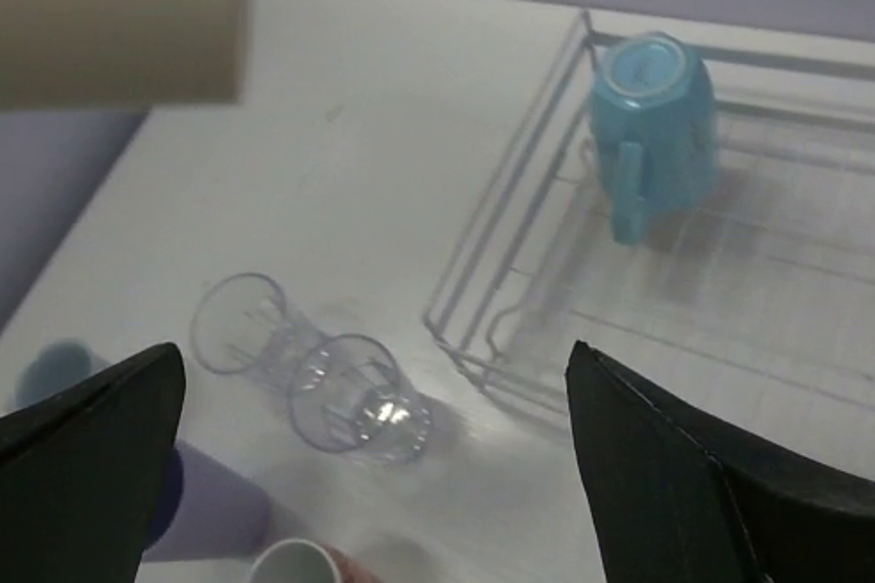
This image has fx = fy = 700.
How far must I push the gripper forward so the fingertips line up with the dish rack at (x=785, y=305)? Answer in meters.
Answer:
0.212 m
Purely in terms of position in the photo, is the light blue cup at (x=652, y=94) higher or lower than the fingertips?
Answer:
higher
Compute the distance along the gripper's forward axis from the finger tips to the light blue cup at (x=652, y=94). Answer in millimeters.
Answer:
266 mm
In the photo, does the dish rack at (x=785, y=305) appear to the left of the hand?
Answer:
no
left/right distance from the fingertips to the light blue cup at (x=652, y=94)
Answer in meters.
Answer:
right 0.155 m
